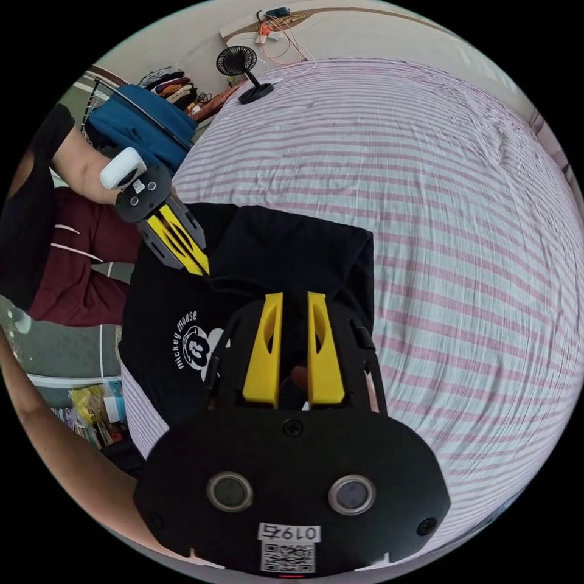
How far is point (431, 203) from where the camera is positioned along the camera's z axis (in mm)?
215

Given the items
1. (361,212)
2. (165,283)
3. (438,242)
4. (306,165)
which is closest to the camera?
(438,242)

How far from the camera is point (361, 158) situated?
27.5 centimetres

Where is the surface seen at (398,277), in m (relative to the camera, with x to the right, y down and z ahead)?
(0.162, -0.031, 0.234)

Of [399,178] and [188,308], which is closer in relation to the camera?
[399,178]

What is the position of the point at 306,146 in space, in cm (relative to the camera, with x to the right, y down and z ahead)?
(3.0, -37.4, 32.6)

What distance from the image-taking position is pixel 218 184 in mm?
415

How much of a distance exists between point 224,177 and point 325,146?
30.1 centimetres

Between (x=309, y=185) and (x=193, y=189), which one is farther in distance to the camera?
(x=193, y=189)

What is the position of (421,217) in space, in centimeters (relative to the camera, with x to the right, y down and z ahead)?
(21.6, -13.4, 22.2)

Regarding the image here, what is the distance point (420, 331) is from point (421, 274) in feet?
0.283

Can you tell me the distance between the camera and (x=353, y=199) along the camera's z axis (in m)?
0.275

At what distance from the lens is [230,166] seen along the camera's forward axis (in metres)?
0.411

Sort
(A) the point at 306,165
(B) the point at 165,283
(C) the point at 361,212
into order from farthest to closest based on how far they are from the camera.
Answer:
(B) the point at 165,283 > (A) the point at 306,165 > (C) the point at 361,212

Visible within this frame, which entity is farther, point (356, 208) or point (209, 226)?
point (209, 226)

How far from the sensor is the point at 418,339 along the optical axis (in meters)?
0.206

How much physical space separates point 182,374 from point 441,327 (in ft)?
1.761

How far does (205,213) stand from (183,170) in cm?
44.2

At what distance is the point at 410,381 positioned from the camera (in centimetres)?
20.1

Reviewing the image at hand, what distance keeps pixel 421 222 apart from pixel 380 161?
16.3cm

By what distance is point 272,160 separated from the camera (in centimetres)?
35.6

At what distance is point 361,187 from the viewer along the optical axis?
27.0cm

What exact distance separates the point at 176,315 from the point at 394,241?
0.499m
